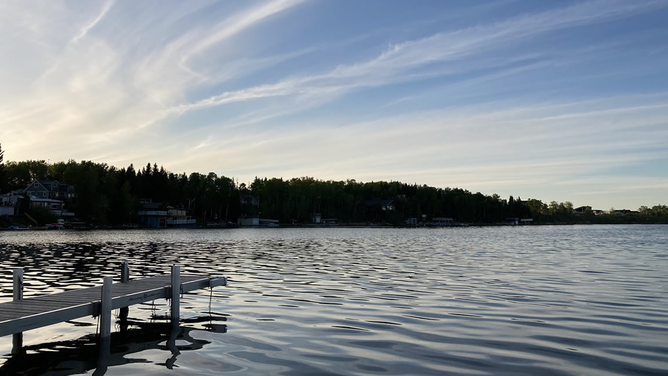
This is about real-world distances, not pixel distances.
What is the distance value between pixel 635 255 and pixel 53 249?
175 ft

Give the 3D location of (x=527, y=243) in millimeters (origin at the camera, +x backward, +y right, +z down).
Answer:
(-68562, 26406, 7561)

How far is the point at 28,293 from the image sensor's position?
2116 centimetres

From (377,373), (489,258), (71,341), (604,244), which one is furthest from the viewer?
(604,244)

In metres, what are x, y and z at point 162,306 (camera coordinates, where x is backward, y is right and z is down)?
(-18.83, -6.43, 4.45)

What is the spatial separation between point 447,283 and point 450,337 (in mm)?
11522

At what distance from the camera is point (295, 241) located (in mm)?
73938

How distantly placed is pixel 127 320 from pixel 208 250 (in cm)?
3518

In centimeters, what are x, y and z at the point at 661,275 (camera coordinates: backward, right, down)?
(-2833, 1847, 492)

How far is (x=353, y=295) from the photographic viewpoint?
21469 millimetres

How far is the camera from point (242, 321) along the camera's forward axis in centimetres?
1636

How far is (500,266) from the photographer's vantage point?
3406 centimetres

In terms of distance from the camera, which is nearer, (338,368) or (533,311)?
(338,368)

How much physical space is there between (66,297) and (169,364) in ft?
17.6

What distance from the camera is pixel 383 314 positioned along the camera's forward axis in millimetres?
17328

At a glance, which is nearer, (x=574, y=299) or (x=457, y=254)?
(x=574, y=299)

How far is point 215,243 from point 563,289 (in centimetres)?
4988

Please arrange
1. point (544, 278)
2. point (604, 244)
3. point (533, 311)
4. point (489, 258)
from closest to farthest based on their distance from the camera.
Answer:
1. point (533, 311)
2. point (544, 278)
3. point (489, 258)
4. point (604, 244)

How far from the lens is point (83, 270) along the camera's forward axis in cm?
3030

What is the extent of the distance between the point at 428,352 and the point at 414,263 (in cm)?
2485

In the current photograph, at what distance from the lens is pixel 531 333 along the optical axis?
1445cm

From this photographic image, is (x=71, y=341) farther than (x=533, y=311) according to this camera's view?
No

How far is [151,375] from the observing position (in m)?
11.0
